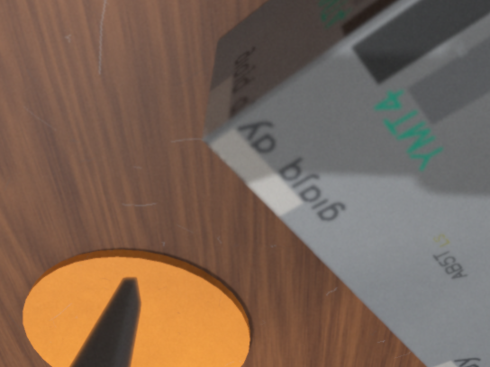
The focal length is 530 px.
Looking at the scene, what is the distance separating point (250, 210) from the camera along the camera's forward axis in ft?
0.608

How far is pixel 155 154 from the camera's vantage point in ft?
0.564

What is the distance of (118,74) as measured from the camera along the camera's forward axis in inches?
6.10

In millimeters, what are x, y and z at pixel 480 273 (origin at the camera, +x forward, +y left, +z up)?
(126, -55, -21)

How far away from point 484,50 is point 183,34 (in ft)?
0.269

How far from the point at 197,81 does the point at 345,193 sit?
65 mm

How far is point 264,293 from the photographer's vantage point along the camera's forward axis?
0.693 ft

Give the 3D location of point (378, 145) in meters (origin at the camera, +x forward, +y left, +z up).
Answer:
(0.105, -0.026, 0.008)

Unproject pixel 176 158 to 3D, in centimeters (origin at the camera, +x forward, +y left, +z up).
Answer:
(17.2, 2.2, 0.8)

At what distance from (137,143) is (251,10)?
5.6 centimetres

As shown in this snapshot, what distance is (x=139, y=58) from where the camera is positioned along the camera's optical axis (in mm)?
152

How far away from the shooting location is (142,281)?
0.203 metres

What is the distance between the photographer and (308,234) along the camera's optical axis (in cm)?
12.0

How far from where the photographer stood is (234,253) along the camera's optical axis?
0.198 meters

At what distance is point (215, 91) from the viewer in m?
0.121
